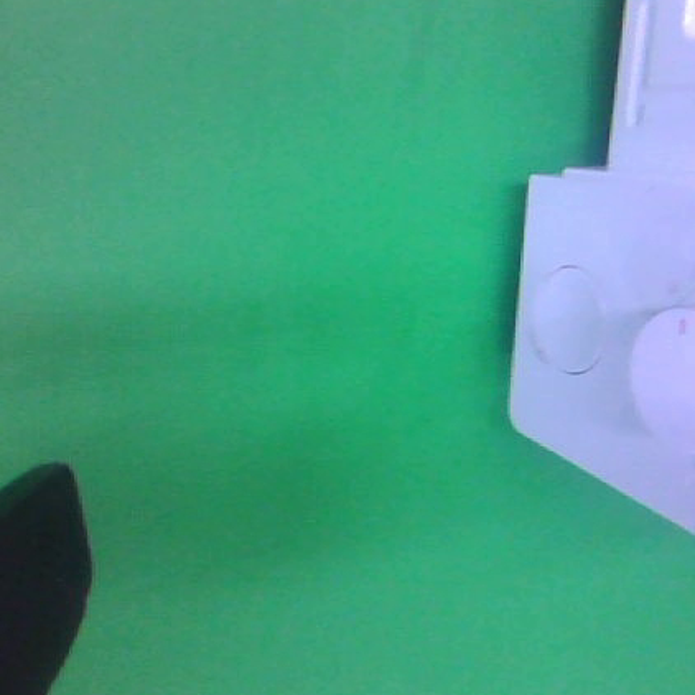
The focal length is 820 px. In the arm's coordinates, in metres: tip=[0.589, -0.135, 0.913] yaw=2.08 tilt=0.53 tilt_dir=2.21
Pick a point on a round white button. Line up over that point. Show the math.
Round white button: at (572, 320)
Going straight down, the gripper lands at: (128, 277)
Error right in the image ≈ 0.119 m
Error up in the image ≈ -0.016 m
Image right, in the arm's axes = (cos(yaw), sin(yaw)) = (cos(2.08), sin(2.08)) = (-0.487, 0.873)
Image up, in the arm's axes = (-sin(yaw), cos(yaw)) = (-0.873, -0.487)
Move = error right × image right + error up × image up = 0.119 × (-0.487, 0.873) + (-0.016) × (-0.873, -0.487) = (-0.044, 0.112) m
Target = tip + move = (0.589, -0.135) + (-0.044, 0.112) = (0.545, -0.023) m
Length of the move = √((-0.044)² + 0.112²) = 0.120 m
Lined up already (within 0.02 m)? 0.120 ≥ 0.02, so no
